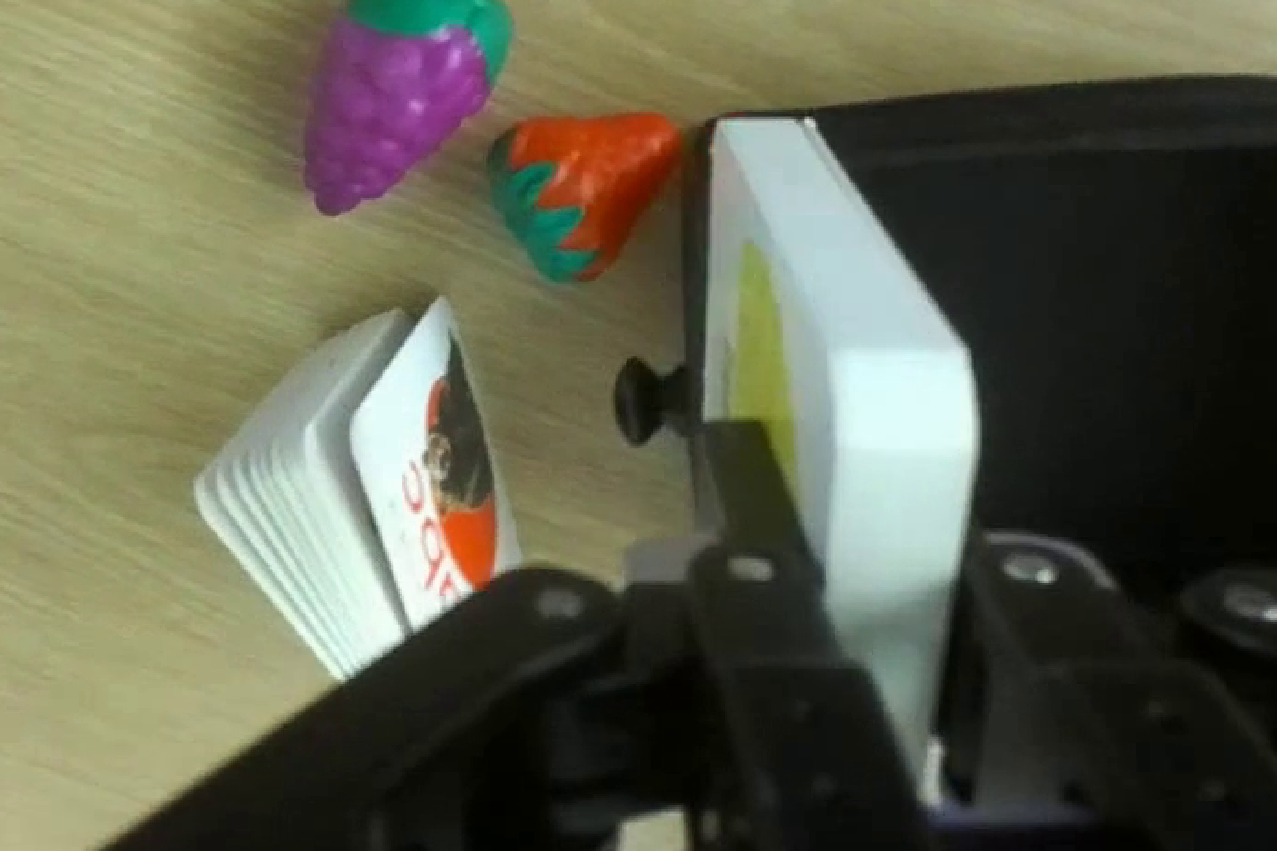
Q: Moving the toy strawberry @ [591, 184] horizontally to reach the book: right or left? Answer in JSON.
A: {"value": "right"}
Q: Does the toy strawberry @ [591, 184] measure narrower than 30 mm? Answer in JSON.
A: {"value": false}
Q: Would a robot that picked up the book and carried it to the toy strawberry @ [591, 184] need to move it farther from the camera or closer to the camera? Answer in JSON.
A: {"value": "farther"}
